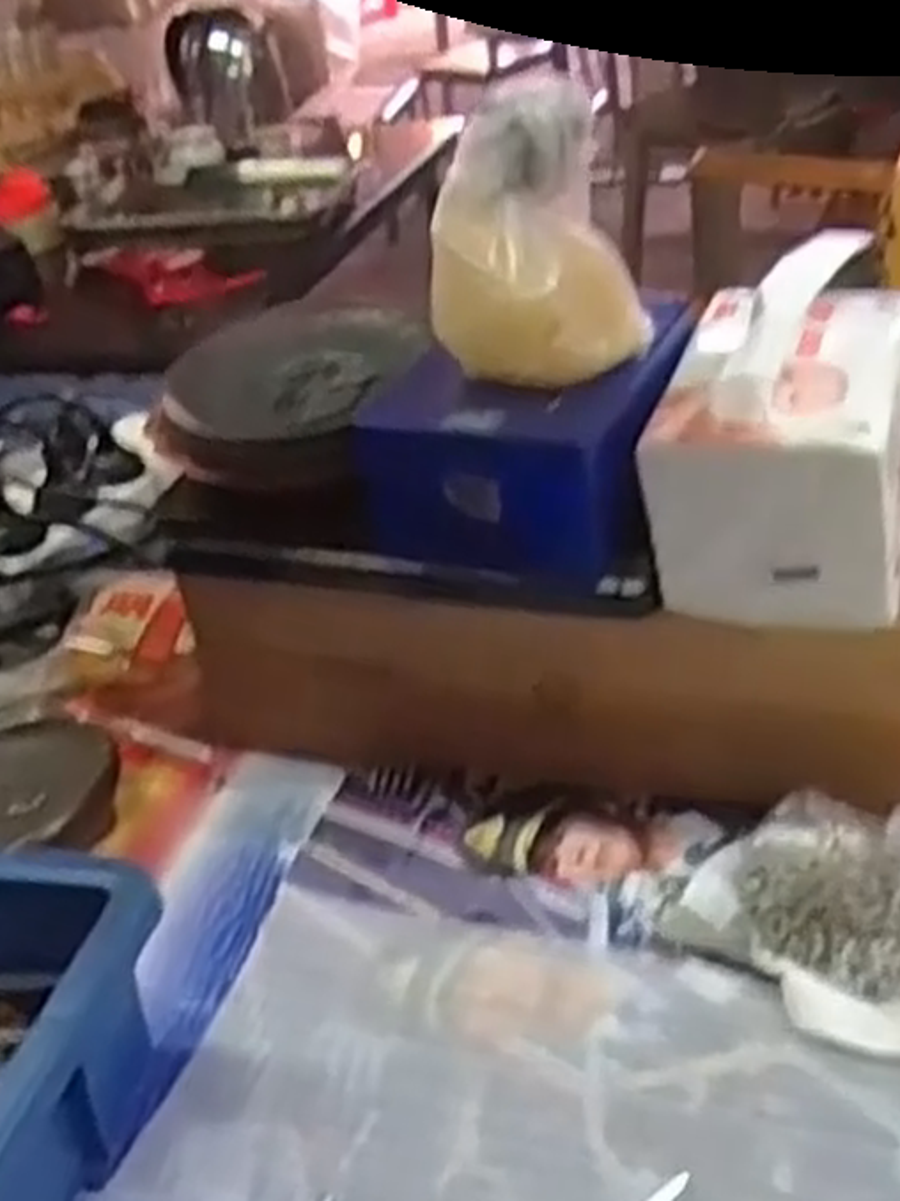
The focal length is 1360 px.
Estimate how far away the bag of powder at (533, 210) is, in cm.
48.2
